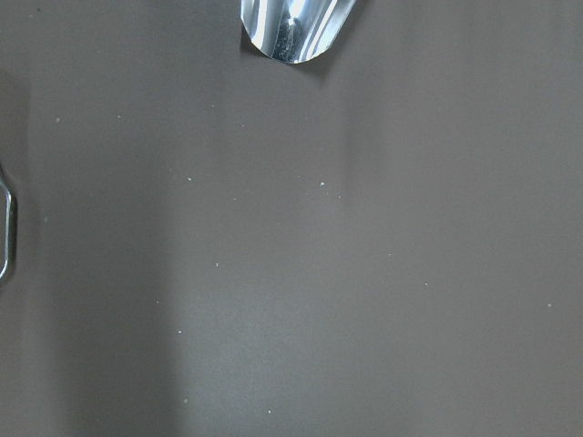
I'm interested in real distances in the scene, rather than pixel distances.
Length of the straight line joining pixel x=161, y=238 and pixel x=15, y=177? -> 11.4 cm
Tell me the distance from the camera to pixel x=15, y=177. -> 30.8 cm
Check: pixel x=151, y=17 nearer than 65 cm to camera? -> Yes
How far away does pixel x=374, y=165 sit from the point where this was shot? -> 33.9 cm
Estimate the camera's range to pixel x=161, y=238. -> 32.3 cm
